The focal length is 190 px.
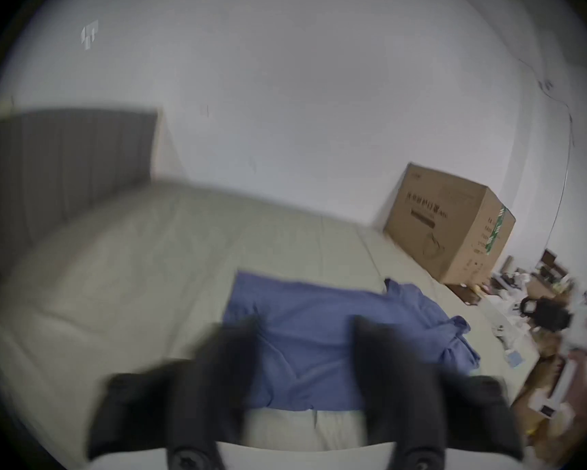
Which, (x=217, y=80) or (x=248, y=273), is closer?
(x=248, y=273)

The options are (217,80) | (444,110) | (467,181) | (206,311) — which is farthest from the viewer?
(444,110)

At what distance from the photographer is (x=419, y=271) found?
2.522ft

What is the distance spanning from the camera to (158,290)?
322mm

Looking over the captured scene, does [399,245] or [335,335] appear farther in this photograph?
[399,245]

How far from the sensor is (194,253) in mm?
466

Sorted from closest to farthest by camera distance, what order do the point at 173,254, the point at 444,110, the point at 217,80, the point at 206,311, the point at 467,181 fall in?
the point at 206,311 → the point at 173,254 → the point at 467,181 → the point at 217,80 → the point at 444,110

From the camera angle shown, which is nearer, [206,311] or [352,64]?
[206,311]

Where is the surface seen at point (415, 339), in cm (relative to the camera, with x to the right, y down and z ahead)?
(29.0, 25.7, 36.4)

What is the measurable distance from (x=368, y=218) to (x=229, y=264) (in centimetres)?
101.9

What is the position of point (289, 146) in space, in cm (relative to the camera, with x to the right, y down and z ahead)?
(-2.7, -48.0, 98.0)

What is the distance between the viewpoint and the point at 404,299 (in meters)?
0.519

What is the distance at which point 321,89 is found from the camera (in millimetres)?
846

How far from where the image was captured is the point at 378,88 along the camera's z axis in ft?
2.777

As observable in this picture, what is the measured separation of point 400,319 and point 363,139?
0.970 metres

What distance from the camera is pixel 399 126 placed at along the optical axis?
95.9cm

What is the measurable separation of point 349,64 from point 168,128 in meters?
1.069

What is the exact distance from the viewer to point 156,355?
209 mm

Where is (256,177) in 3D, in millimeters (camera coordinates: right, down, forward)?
(-205, -317, 1036)

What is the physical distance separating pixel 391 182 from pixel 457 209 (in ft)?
1.674

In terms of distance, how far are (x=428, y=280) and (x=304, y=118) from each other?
1.009 metres

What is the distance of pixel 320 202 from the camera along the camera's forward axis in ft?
3.741

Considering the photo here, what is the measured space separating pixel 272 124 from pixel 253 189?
374 millimetres
